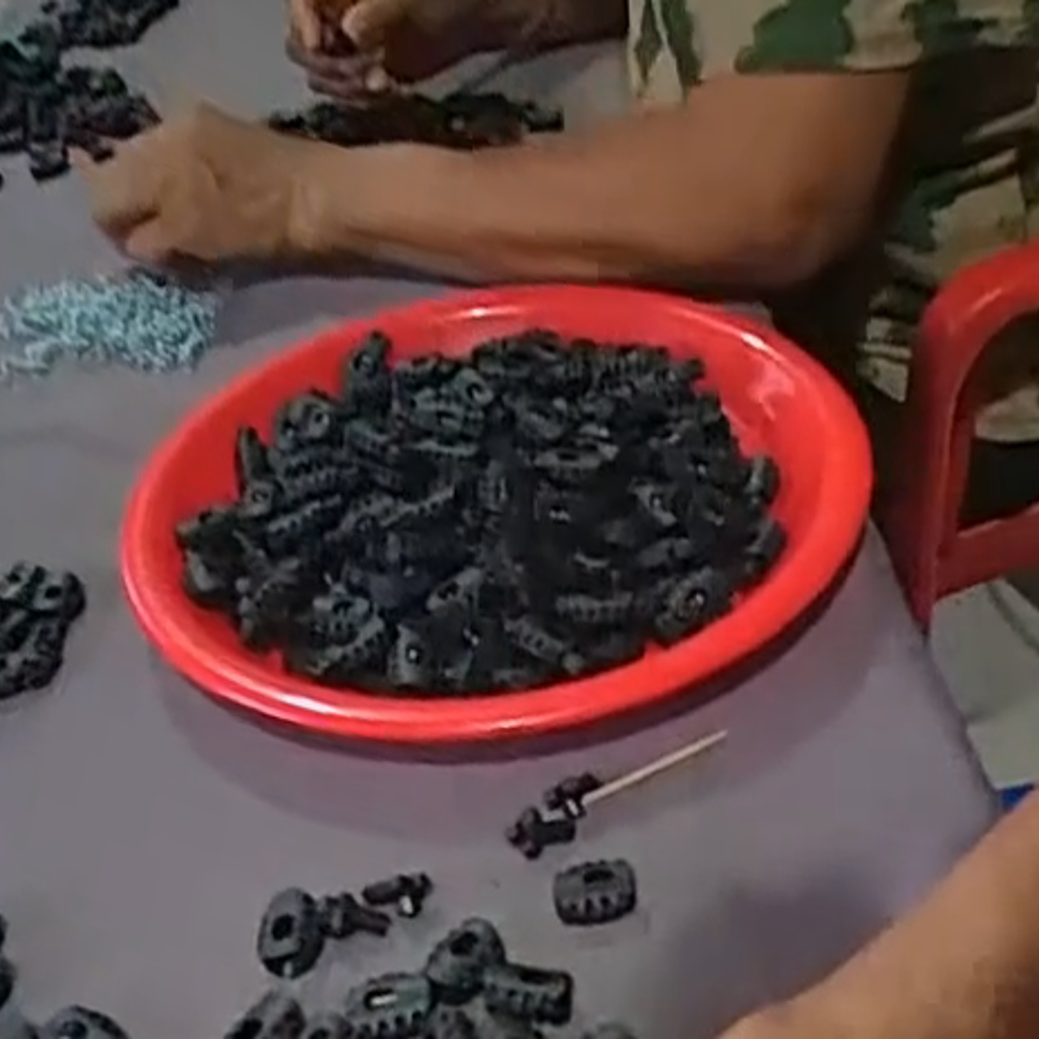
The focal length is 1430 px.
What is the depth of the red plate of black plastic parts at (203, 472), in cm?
50.9
